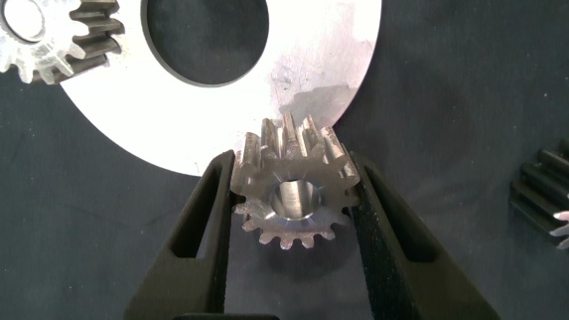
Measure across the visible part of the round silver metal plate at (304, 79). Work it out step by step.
Physical size ≈ 13.0 cm
Opposite edges: (62, 84), (359, 84)
Size in the image = 359 - 62 = 297 px
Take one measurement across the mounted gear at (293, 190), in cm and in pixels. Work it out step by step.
Physical size ≈ 4.4 cm
Opposite edges: (288, 248), (300, 126)
Size in the image = √((300 - 288)² + (248 - 126)²) = 123 px
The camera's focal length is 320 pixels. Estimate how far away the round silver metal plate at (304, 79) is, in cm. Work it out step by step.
Distance = focal length · physical size / size in the image = 320 · 13.0 / 297 = 14.0 cm
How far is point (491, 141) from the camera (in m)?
0.156
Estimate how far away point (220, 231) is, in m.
0.085
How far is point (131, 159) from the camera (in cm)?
16.2
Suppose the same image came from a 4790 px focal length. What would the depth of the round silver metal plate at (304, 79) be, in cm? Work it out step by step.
Distance = focal length · physical size / size in the image = 4790 · 13.0 / 297 = 209.7 cm
